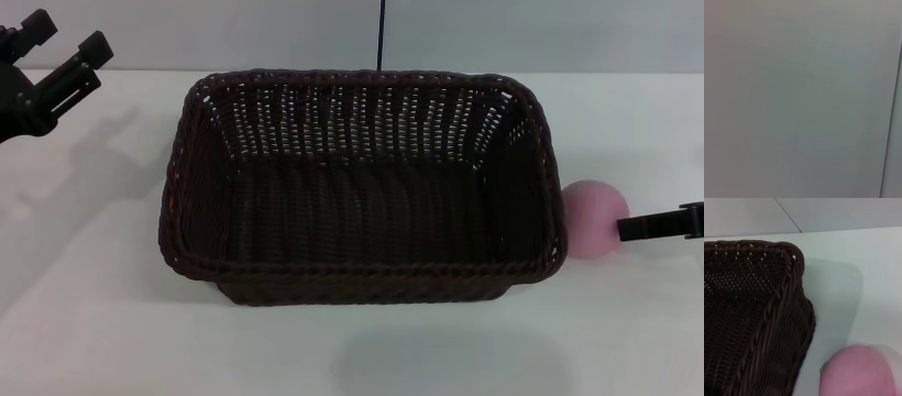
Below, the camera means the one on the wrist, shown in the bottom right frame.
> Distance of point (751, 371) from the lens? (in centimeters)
18.7 cm
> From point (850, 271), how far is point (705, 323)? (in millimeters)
234 mm
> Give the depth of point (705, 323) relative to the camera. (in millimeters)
392 mm
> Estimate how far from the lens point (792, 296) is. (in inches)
8.7 in
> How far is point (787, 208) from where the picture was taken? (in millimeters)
349 mm
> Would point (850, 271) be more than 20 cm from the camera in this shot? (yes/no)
Yes
